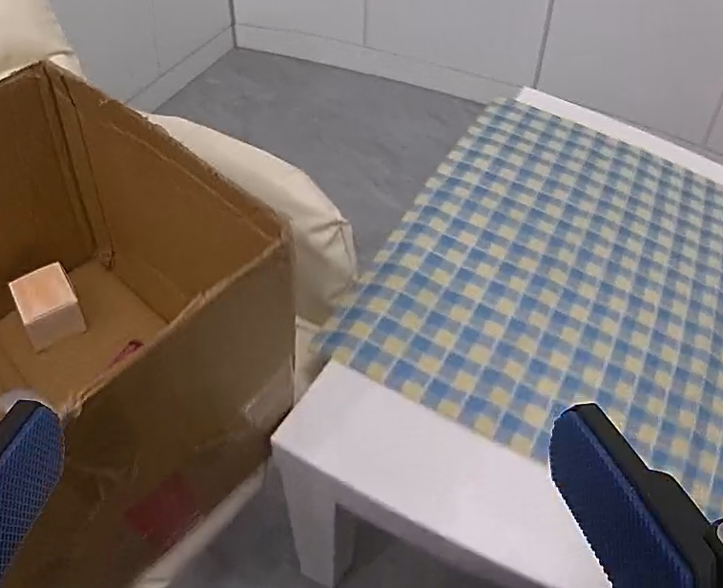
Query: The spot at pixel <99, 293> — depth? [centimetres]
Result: ~50.0 centimetres
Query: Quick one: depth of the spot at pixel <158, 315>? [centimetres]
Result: ~49.3 centimetres
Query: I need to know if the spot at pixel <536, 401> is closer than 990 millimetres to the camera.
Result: yep
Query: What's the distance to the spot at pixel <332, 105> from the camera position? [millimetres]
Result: ~1439 millimetres
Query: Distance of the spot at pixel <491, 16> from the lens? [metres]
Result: ~1.275 metres
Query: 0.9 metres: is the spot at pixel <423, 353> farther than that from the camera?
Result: nope
